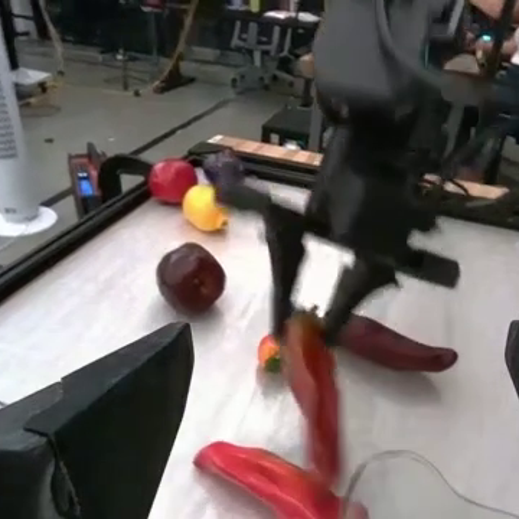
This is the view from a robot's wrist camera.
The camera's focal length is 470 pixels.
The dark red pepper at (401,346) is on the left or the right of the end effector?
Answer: right
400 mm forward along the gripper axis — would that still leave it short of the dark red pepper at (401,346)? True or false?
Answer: false
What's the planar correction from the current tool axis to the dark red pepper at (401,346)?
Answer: right 74 mm, then down 159 mm
